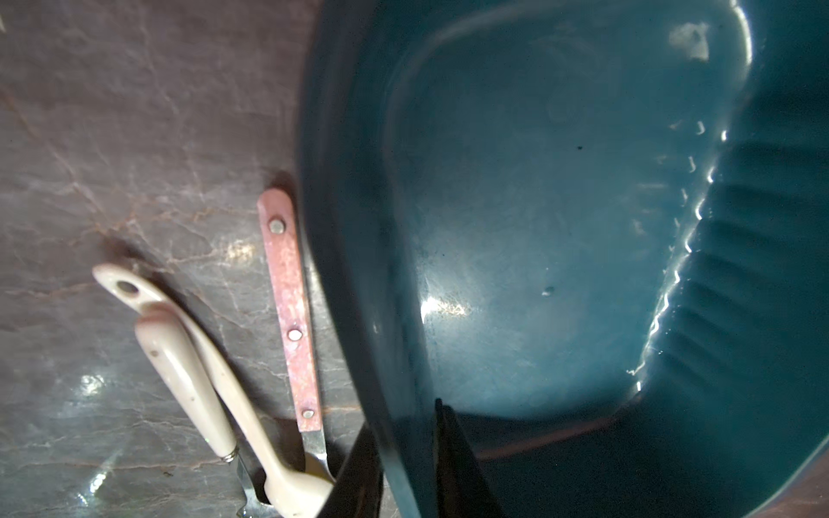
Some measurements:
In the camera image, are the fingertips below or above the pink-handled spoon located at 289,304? below
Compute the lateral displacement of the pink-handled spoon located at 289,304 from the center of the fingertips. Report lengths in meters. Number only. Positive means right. -0.050
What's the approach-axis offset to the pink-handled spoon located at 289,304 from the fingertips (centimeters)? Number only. 3.5
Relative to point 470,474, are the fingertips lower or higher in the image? higher
